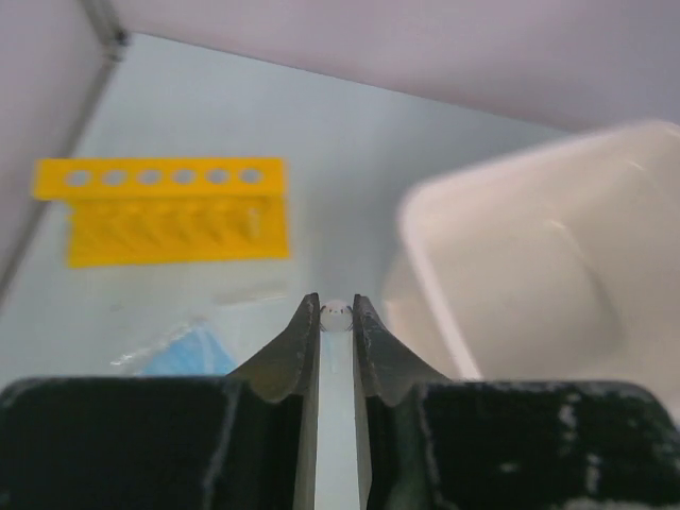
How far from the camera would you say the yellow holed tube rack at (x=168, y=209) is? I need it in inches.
roughly 18.0 inches
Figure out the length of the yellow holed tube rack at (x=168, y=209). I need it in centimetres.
roughly 22.4 centimetres
